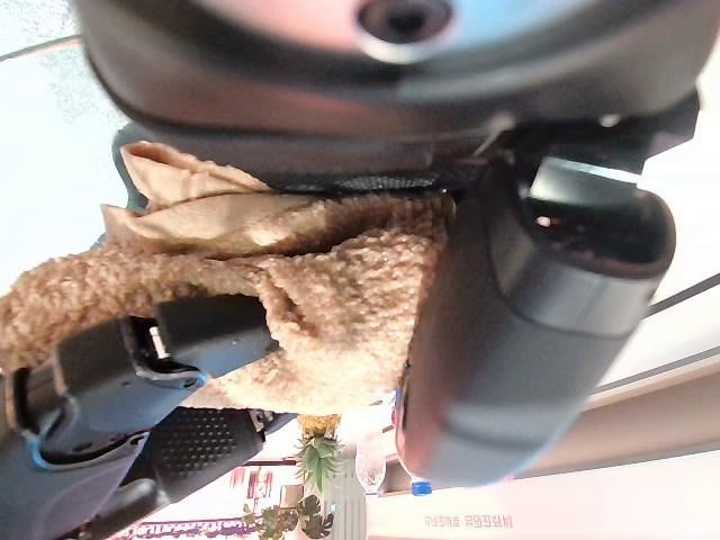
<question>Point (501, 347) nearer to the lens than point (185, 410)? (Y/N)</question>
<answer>Y</answer>
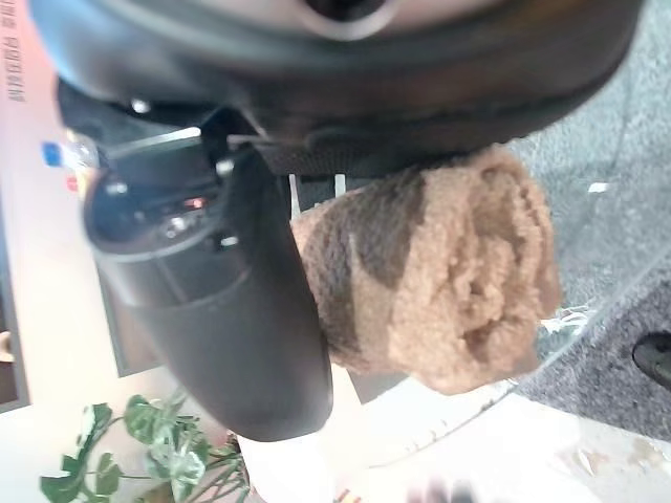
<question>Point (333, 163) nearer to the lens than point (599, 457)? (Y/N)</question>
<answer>Y</answer>
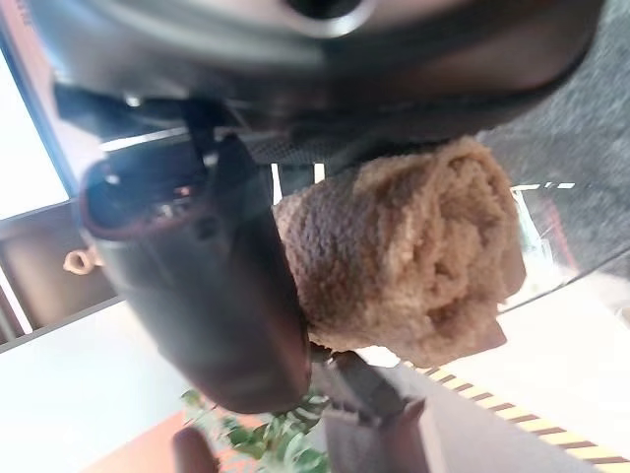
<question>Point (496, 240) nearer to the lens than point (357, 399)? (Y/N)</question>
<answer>Y</answer>
